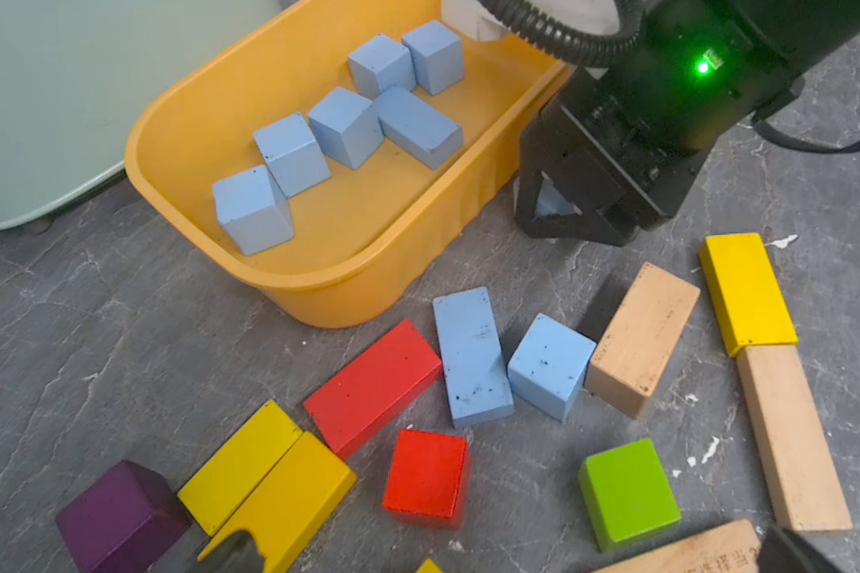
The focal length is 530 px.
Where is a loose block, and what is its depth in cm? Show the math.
Location: (424, 475)
Opposite edges: (389, 472), (469, 486)
Size in pixels = sqrt((469 - 389)**2 + (486 - 472)**2) = 81 px
Physical size ~ 3.2 cm
Distance from the camera = focal length * physical size / size in pixels = 530 * 3.2 / 81 = 20.9 cm
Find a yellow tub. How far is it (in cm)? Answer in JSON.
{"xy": [328, 289], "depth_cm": 23.1}
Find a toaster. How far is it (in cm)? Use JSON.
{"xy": [0, 8], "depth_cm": 24.5}
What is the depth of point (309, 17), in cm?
32.9
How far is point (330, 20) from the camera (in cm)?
34.4
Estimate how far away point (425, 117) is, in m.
0.337
